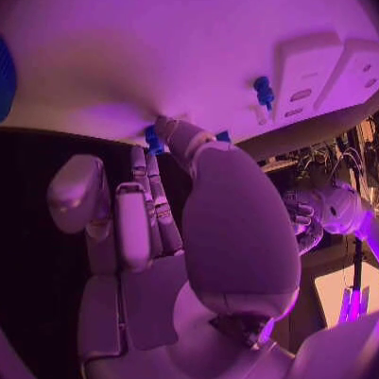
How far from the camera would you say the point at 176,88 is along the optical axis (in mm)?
81

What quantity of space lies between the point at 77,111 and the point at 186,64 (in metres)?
0.084

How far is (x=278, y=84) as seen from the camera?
80 mm

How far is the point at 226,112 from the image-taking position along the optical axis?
12.6 cm

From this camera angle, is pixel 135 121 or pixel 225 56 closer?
pixel 225 56

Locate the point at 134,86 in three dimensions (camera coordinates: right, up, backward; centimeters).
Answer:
(-3.6, 5.4, -6.9)

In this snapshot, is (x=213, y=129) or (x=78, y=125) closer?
(x=78, y=125)

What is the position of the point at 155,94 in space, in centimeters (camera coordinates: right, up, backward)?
(-2.5, 5.5, -8.2)

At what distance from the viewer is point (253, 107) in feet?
0.397

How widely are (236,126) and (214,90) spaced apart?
0.294 ft

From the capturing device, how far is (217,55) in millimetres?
59

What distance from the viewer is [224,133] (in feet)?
0.569

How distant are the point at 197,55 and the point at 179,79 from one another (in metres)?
0.020

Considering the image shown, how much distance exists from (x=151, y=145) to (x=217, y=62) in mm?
87

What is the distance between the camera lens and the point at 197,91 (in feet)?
0.287

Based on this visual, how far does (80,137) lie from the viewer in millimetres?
95

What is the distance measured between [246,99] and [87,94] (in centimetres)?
13.4

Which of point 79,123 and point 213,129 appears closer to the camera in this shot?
point 79,123

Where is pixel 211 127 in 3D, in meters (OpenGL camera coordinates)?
(0.028, 0.062, -0.154)

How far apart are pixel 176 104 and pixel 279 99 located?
0.101 m

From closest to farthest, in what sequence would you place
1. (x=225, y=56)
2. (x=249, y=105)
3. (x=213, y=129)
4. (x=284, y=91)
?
(x=225, y=56) → (x=284, y=91) → (x=249, y=105) → (x=213, y=129)

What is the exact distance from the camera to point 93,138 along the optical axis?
0.105 metres

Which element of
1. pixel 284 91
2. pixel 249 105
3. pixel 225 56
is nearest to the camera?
pixel 225 56
